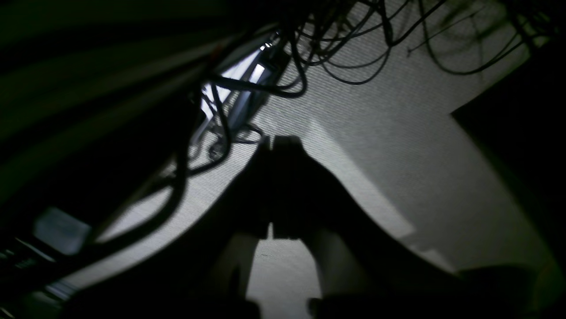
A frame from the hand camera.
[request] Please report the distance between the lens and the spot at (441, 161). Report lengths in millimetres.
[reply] 639
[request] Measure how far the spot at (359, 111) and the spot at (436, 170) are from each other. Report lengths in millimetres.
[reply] 278
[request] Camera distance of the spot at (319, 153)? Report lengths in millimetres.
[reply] 667
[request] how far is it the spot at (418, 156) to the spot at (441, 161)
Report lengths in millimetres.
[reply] 63
